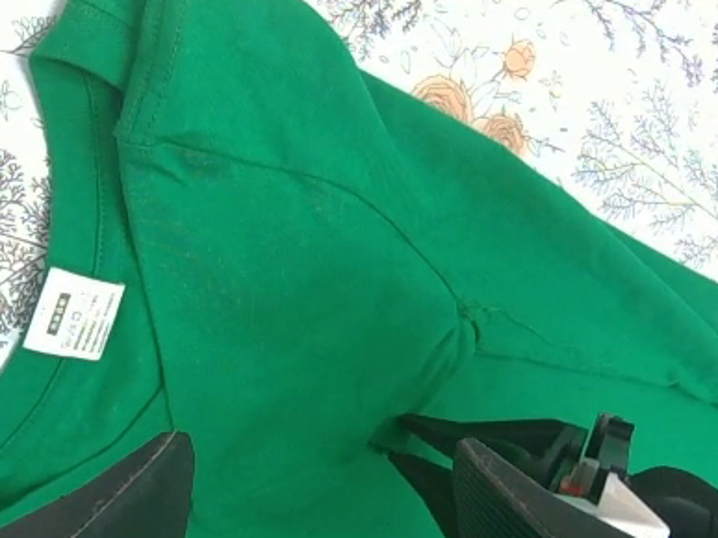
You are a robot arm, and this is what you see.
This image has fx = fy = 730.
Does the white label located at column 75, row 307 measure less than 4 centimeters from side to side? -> yes
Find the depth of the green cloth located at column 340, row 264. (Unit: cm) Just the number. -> 30.4
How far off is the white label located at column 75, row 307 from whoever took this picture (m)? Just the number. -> 0.261
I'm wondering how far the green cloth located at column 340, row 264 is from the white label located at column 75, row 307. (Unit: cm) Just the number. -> 10.8
